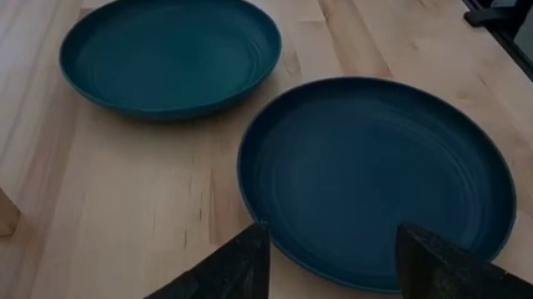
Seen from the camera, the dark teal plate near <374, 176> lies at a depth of 31.2 centimetres.
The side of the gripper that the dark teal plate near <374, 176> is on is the right.
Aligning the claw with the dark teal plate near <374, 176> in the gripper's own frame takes 4.4 centimetres right and 5.3 centimetres down.
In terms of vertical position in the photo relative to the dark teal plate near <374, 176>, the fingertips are further down.
